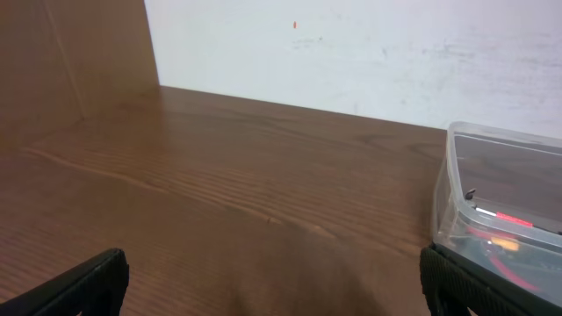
Looking at the gripper, is the container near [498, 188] off to its left or its right?
=> Right.
What's the camera depth reading for the container, in cm?
=> About 36.8 centimeters.
